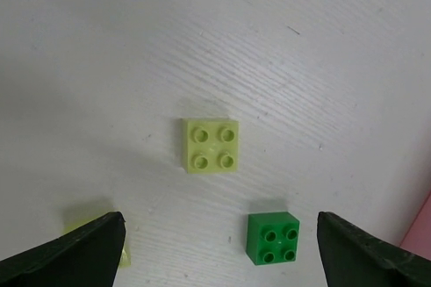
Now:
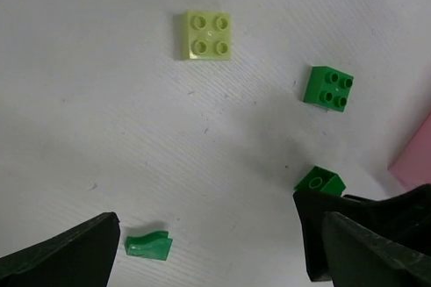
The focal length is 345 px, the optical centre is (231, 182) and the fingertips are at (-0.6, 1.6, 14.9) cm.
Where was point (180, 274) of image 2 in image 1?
out of view
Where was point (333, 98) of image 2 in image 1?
[275, 257]
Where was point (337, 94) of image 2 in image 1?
[281, 248]
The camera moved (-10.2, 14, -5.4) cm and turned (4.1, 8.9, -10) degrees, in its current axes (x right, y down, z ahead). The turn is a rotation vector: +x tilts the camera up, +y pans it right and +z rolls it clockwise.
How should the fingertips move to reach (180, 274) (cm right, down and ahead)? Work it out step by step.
Match in image 1: out of view, so can't triangulate
Depth by eye: about 30.0 cm
Right of the camera = (x - centre x) * depth / focal length = (180 - 231) * 30.0 / 345 = -4.4 cm
Down from the camera = (y - centre y) * depth / focal length = (274 - 182) * 30.0 / 345 = 8.0 cm
From the fingertips = (right, down, depth) - fingertips = (-4.4, 8.0, 30.0) - (-0.6, 1.6, 14.9) = (-3.8, 6.4, 15.1) cm
Is that point where the fingertips would close? no
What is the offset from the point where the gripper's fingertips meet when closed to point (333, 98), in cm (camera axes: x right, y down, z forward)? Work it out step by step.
Match in image 1: (275, 257)
Lens distortion: small
With the camera's turn undone = (275, 257) rotated by (-4.1, -8.9, 10) degrees = (206, 285)
Disparity in y = 285 - 98 = 187 px
Pixels from centre = 285 - 182 = 103 px
Depth = (focal length * move down - pixels from centre * move ahead) / disparity = (345 * 14 - 103 * (-5.4)) / 187 = (4830 - (-556.2)) / 187 = 5386.2 / 187 = 28.8 cm
Right of the camera = (x - centre x) * depth / focal length = (333 - 231) * 28.8 / 345 = 8.5 cm
Down from the camera = (y - centre y) * depth / focal length = (98 - 182) * 28.8 / 345 = -7.0 cm
From the fingertips = (right, down, depth) - fingertips = (8.5, -7.0, 28.8) - (-0.6, 1.6, 14.9) = (9.1, -8.6, 13.9) cm
Is that point where the fingertips would close? no
